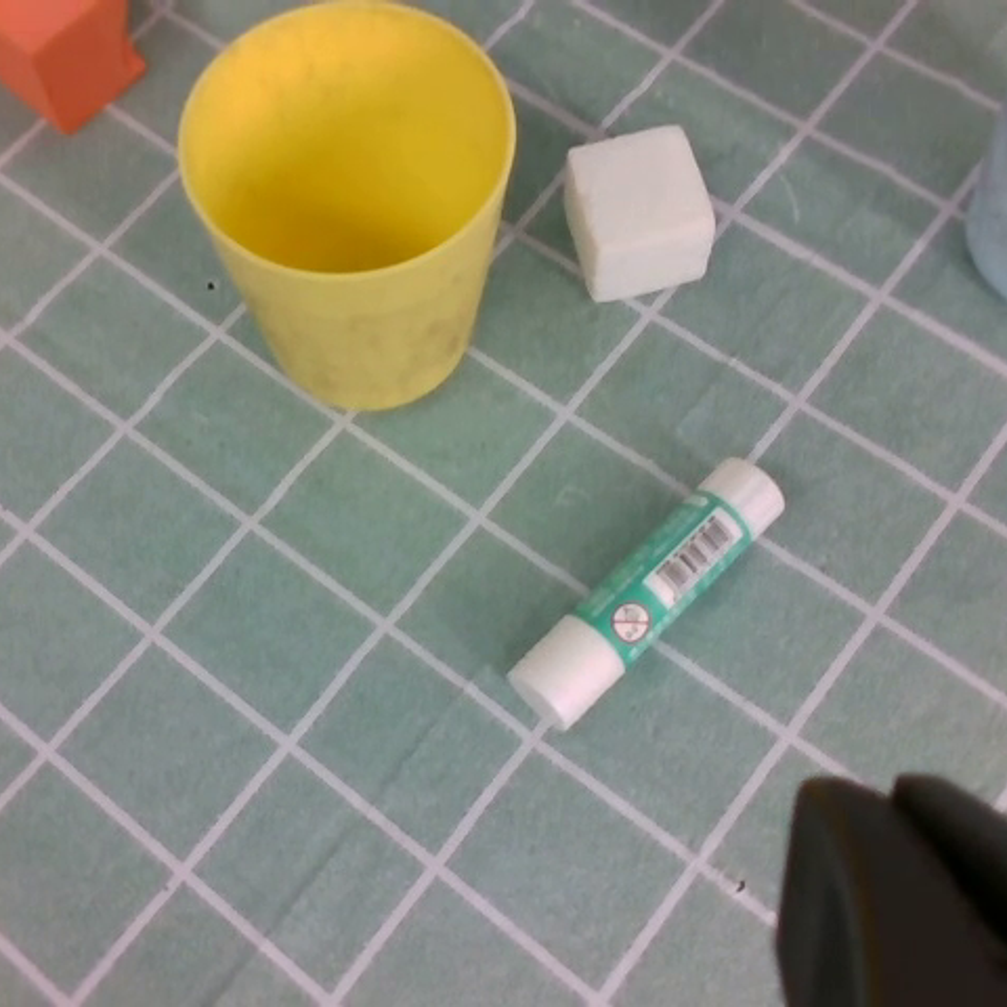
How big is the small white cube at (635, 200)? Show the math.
Physical span ≈ 4.9 cm
Endpoints: (619, 138), (659, 288)
Span in pixels = √((659 − 619)² + (288 − 138)²) = 155 px
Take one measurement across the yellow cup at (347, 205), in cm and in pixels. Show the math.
Physical span ≈ 8.3 cm
Endpoints: (226, 269), (513, 120)
Span in pixels = √((513 − 226)² + (269 − 120)²) = 323 px
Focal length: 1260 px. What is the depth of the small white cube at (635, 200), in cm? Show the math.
Depth = focal length × physical span ÷ span in pixels = 1260 × 4.9 ÷ 155 = 39.8 cm
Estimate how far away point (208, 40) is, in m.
0.466
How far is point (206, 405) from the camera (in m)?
0.410
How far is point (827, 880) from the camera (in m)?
0.099
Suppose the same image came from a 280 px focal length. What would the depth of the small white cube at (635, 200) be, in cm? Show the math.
Depth = focal length × physical span ÷ span in pixels = 280 × 4.9 ÷ 155 = 8.9 cm
